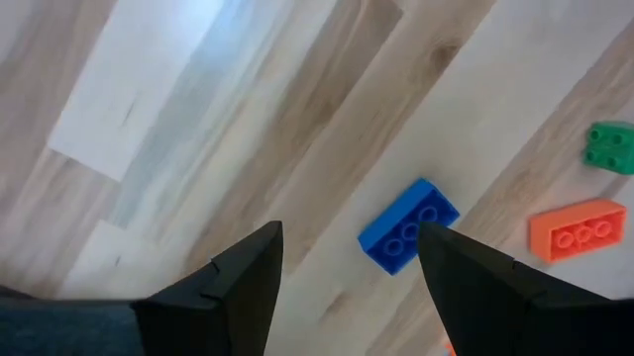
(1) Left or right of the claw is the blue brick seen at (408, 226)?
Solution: Hmm, right.
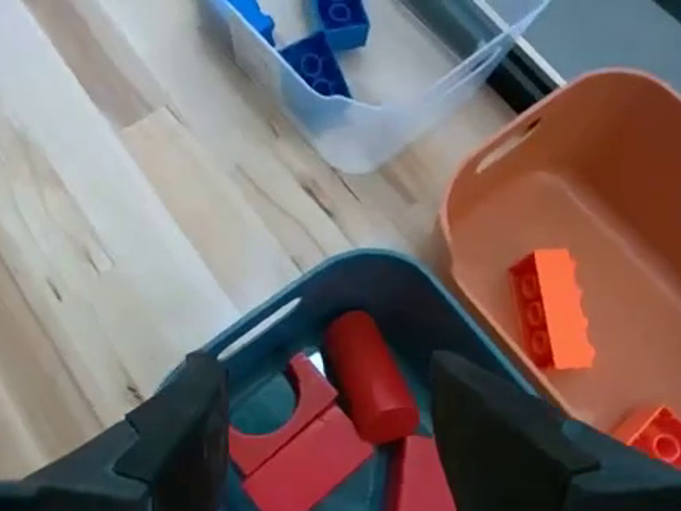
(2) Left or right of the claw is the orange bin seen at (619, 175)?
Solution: Hmm, right.
